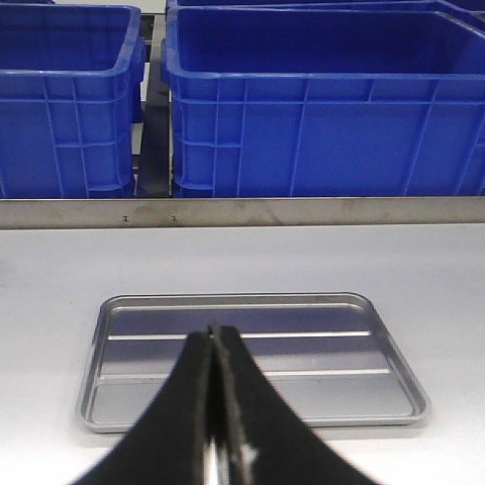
- The tray @ x=127, y=395 — how much sideways and how much up or down to line up?
- 5.8 centimeters to the left and 15.9 centimeters down.
- Quick one: depth of the tray @ x=127, y=395?
- I'd say 34.9 centimeters.
